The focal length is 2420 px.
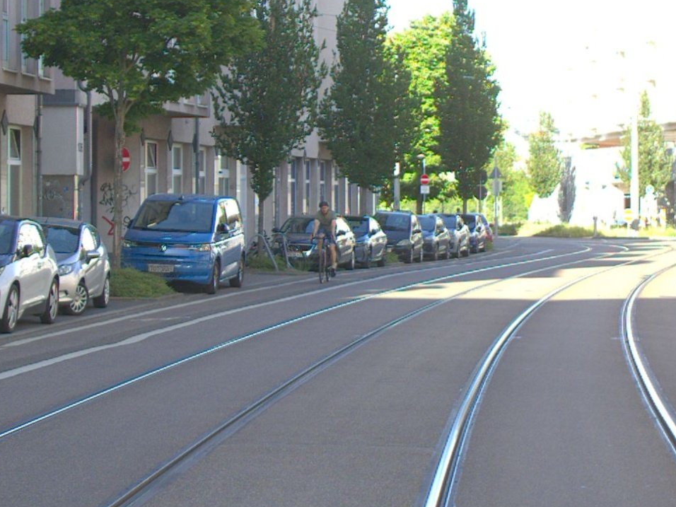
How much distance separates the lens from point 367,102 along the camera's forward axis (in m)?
72.6

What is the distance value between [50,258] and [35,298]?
93cm

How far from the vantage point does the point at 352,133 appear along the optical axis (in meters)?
73.0

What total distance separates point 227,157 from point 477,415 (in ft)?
159

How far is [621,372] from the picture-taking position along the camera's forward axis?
2270 cm

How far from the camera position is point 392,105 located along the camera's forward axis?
72.6 meters

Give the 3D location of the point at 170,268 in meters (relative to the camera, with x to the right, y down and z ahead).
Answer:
(-3.11, 0.27, 44.93)

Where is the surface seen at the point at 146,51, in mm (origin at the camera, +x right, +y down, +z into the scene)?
(-3546, -3712, 44711)

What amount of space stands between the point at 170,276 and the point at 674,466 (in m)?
30.7

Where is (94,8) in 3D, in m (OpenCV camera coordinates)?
(-4.43, -4.43, 43.96)

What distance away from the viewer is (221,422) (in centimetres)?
1725

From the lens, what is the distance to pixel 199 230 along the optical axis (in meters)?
46.9

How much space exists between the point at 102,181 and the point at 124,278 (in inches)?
505

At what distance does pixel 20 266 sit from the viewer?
32.9m

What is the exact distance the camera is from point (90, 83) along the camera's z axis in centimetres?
5264

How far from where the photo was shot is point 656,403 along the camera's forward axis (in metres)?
19.2

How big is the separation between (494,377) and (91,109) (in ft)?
104

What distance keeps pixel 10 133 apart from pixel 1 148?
418 millimetres
